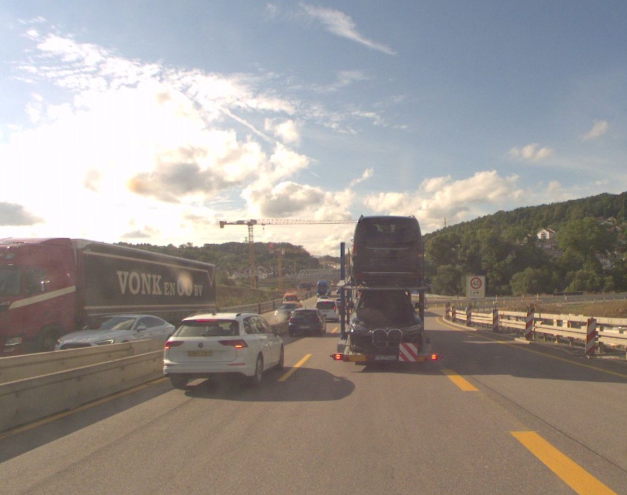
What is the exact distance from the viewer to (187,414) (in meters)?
7.62

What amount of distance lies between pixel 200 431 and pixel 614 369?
985cm

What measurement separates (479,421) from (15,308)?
1550 cm

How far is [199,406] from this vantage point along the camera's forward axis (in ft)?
28.1

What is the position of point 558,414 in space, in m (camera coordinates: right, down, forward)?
(3.43, 2.28, 6.81)

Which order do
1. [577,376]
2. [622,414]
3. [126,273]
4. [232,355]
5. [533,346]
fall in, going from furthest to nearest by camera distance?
[126,273]
[533,346]
[577,376]
[232,355]
[622,414]

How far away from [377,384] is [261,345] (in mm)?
2448

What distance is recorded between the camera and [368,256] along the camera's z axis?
13.0 meters

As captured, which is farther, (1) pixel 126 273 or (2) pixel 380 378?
(1) pixel 126 273

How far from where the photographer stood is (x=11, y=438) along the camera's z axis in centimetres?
686

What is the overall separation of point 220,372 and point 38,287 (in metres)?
13.1

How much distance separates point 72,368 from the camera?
1022cm

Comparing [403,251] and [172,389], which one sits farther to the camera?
[403,251]

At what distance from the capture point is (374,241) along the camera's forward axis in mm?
12938

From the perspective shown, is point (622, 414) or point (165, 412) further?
point (165, 412)

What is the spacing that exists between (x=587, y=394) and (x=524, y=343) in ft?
39.4

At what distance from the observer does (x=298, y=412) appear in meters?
7.52

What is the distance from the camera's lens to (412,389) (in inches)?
367

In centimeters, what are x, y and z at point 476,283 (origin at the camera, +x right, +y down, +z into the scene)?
(1133, 245, 3499)

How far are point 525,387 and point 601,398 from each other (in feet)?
4.83

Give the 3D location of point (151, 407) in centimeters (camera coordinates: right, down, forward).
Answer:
(-255, 254, 842)

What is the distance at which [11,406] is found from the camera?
7.04m

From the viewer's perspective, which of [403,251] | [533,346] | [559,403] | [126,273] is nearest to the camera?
[559,403]
